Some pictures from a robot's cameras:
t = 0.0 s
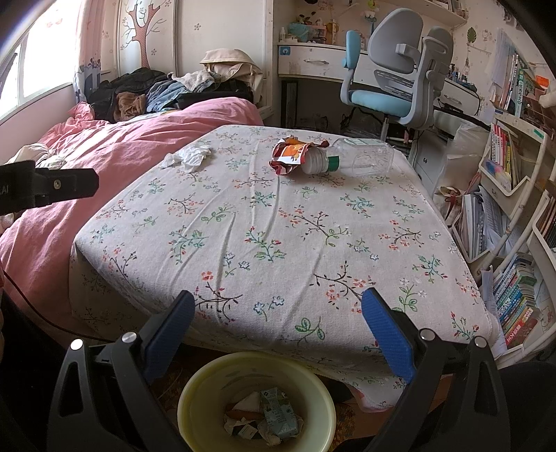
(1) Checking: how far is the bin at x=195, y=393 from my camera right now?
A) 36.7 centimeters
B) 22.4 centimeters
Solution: B
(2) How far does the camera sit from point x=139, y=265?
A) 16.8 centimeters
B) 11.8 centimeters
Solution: A
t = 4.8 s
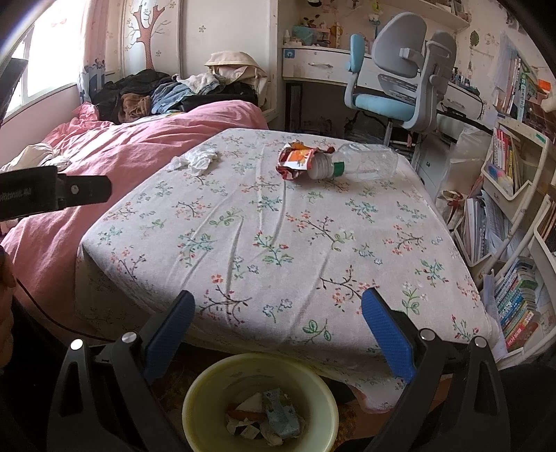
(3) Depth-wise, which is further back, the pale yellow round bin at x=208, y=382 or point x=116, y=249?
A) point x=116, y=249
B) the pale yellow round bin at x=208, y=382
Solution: B
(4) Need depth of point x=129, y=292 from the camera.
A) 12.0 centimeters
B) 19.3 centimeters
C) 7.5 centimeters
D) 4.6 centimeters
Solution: B
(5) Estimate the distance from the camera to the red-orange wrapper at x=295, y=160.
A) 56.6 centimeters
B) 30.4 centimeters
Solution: B
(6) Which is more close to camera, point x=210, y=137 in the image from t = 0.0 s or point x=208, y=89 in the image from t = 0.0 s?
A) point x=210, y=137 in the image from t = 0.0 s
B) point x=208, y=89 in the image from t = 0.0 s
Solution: A
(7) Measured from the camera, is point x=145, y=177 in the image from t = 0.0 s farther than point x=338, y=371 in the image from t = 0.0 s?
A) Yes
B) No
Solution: A
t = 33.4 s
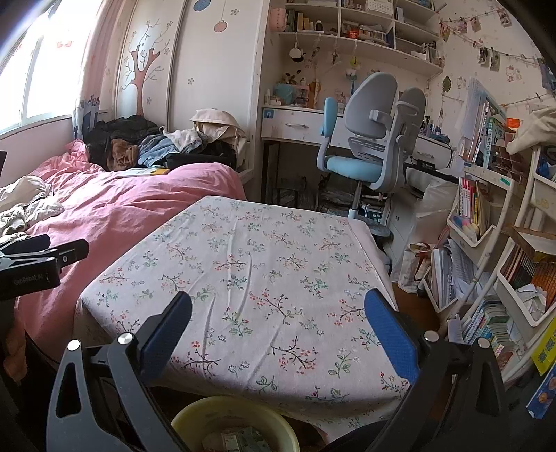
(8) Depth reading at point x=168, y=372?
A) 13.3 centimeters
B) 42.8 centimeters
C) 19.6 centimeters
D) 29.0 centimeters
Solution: C
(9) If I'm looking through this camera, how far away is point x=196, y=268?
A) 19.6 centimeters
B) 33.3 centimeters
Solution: B
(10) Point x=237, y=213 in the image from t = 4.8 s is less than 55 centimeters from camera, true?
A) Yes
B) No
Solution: A
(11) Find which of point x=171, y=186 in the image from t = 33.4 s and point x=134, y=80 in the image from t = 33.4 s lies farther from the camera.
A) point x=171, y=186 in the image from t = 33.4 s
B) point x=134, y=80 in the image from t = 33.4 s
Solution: B
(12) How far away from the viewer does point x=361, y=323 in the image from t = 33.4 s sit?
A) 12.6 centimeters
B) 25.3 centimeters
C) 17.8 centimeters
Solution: B
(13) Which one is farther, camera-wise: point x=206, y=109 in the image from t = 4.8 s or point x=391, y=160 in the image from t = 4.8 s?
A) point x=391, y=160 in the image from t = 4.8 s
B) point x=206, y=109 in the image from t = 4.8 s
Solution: B
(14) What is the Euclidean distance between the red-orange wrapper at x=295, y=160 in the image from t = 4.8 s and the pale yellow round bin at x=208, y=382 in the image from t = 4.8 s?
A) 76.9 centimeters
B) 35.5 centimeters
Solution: B
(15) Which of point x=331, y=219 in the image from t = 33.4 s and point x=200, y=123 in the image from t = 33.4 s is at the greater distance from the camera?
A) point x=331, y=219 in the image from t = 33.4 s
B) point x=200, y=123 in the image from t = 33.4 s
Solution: B
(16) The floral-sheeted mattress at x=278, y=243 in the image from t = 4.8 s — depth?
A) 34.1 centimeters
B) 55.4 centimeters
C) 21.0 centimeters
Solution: C
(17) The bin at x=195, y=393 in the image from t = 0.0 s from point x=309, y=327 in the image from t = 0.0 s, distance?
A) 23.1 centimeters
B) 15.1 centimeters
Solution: A
